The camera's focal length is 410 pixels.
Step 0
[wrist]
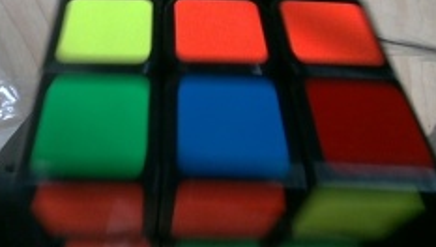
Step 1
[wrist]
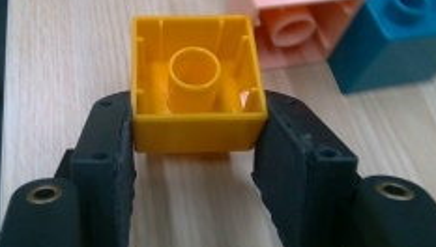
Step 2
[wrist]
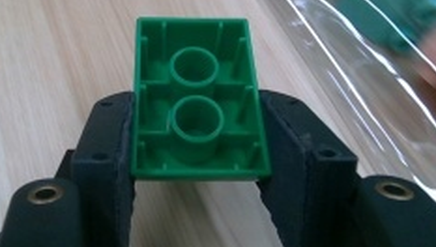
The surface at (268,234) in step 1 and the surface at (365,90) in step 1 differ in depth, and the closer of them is the surface at (268,234) in step 1.
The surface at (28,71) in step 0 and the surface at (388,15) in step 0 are 22 cm apart.
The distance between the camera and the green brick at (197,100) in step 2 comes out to 9 cm.
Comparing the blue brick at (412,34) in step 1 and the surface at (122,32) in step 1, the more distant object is the surface at (122,32) in step 1.
